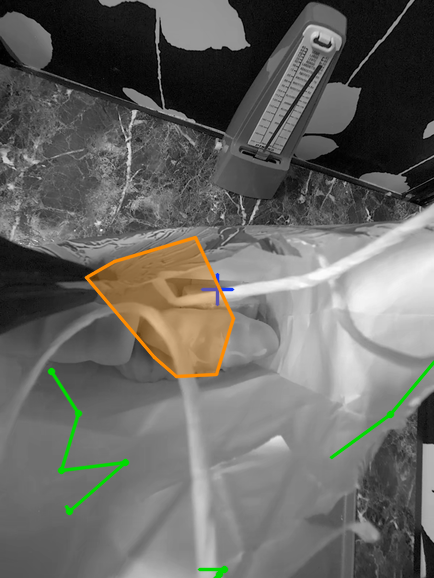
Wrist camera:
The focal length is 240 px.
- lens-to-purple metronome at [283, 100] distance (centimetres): 25.3
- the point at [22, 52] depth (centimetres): 36.2
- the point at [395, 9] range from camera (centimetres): 24.0
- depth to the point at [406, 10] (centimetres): 24.0
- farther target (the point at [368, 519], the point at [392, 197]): point at [392, 197]
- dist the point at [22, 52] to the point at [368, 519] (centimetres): 83.9
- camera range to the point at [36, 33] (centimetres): 33.4
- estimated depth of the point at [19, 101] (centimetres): 32.5
